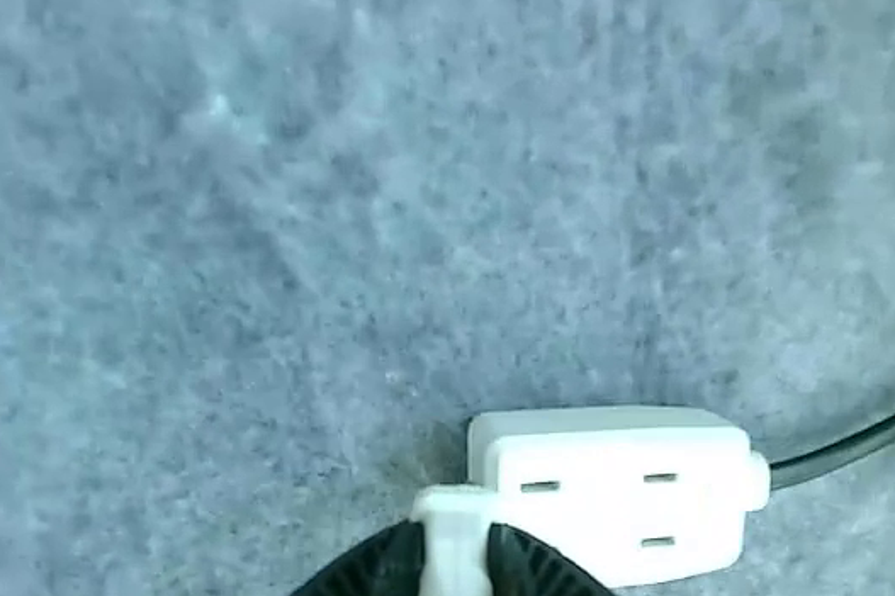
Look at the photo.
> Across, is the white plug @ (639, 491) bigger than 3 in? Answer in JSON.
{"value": false}
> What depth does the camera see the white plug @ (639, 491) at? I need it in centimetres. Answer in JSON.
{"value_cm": 14}
